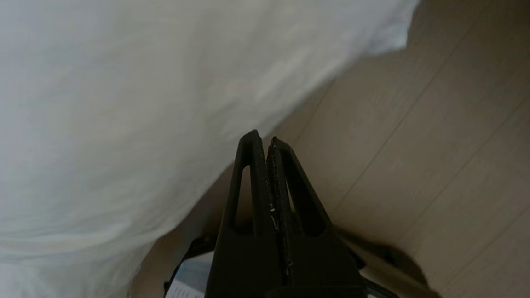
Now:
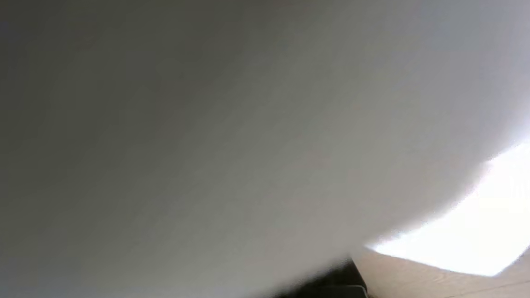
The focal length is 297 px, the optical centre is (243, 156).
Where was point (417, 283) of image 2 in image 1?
[398, 209]
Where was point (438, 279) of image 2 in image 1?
[411, 197]
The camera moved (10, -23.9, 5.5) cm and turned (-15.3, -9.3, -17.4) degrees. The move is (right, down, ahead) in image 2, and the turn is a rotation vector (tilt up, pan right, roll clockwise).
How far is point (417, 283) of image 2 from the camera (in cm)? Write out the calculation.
Same point in image 1: (398, 209)
Lens distortion: small
With the camera's turn undone = (398, 209) rotated by (15.3, 9.3, 17.4) degrees = (445, 186)
Shift in y = 186 - 283 = -97 px
Pixels from centre = 186 - 156 = 30 px
Depth = (focal length * move down - pixels from centre * move ahead) / shift = (297 * (-23.9) - 30 * 5.5) / (-97) = (-7098.3 - 165) / (-97) = -7263.3 / (-97) = 74.9 cm
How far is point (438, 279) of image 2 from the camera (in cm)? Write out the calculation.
Same point in image 1: (411, 197)
Lens distortion: small
With the camera's turn undone = (411, 197) rotated by (15.3, 9.3, 17.4) degrees = (465, 179)
Shift in y = 179 - 279 = -100 px
Pixels from centre = 179 - 156 = 23 px
Depth = (focal length * move down - pixels from centre * move ahead) / shift = (297 * (-23.9) - 23 * 5.5) / (-100) = (-7098.3 - 126.5) / (-100) = -7224.8 / (-100) = 72.2 cm
